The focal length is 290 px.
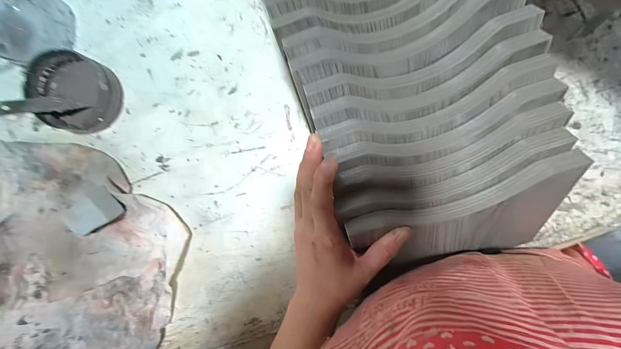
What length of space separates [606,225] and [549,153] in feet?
0.664

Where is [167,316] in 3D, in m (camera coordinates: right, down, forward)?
(-0.182, 0.181, 0.366)

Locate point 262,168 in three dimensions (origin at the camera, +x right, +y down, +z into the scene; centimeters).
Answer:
(-6.0, -0.7, 36.1)

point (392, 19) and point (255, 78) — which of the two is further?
point (255, 78)

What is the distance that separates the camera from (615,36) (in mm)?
333

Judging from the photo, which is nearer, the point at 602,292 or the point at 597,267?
the point at 602,292

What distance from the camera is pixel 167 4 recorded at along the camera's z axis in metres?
0.368

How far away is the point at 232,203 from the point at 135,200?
0.113 m

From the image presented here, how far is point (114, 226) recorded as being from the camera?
361mm

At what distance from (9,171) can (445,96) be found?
1.649 feet

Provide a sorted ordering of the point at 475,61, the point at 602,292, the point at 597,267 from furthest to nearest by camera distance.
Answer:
the point at 597,267 → the point at 475,61 → the point at 602,292

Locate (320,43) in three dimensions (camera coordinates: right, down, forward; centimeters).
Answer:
(0.8, -10.7, 23.3)

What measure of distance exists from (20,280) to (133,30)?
1.129 ft

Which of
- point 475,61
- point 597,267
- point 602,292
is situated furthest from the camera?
point 597,267

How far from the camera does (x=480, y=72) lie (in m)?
0.236

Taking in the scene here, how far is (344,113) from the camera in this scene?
23.6 cm

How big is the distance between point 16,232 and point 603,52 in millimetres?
741

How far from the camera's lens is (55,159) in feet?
1.165

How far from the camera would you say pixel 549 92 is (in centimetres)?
22.1

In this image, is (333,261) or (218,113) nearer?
(333,261)

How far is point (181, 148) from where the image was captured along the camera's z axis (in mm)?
367

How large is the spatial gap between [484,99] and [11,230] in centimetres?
54.7

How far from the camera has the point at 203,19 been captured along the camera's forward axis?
0.366 meters
